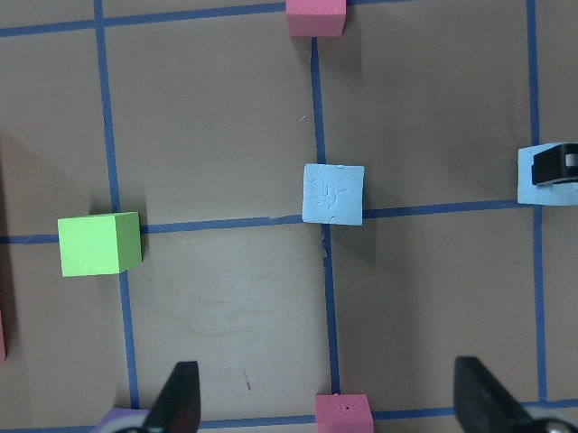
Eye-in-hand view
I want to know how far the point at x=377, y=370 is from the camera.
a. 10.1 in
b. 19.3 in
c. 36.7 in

b

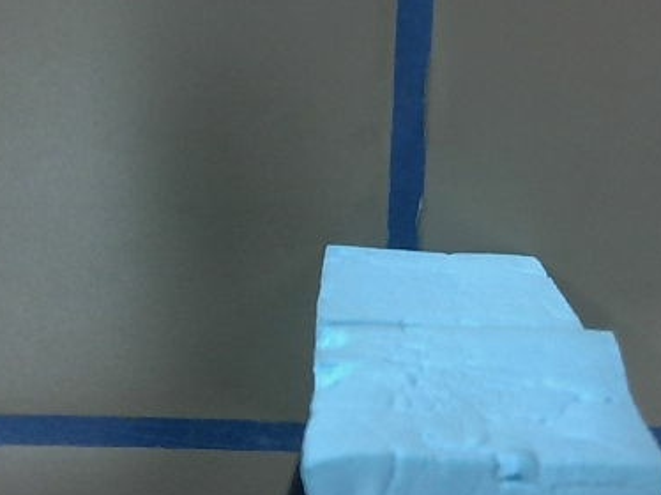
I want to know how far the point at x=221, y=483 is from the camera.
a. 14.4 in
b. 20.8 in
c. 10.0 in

c

